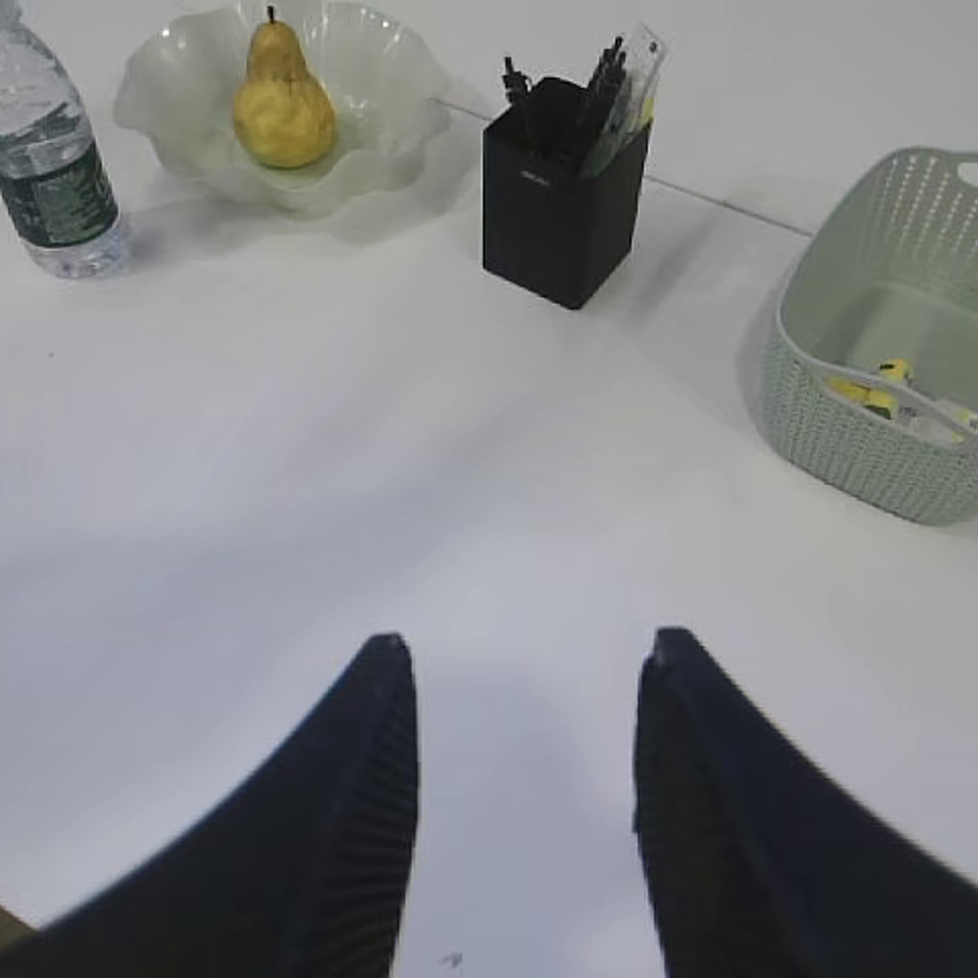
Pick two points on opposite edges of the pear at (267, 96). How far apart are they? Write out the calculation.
Real span: about 5.7 cm
Edges: (234, 113), (310, 74)
Span in pixels = sqrt((310 - 234)^2 + (113 - 74)^2) = 85 px
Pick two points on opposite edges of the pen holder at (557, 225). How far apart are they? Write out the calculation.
Real span: about 12.4 cm
Edges: (540, 293), (575, 86)
Span in pixels = sqrt((575 - 540)^2 + (293 - 86)^2) = 210 px
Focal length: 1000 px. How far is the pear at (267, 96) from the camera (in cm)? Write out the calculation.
Distance = focal length * real span / span in pixels = 1000 * 5.7 / 85 = 67.1 cm
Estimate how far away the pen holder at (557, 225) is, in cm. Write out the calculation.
Distance = focal length * real span / span in pixels = 1000 * 12.4 / 210 = 59.0 cm
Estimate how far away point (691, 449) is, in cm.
56.1
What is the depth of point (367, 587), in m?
0.50
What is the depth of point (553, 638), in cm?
48.5
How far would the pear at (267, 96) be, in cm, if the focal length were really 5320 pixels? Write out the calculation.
Distance = focal length * real span / span in pixels = 5320 * 5.7 / 85 = 356.8 cm
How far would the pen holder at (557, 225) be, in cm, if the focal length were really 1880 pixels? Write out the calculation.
Distance = focal length * real span / span in pixels = 1880 * 12.4 / 210 = 111.0 cm
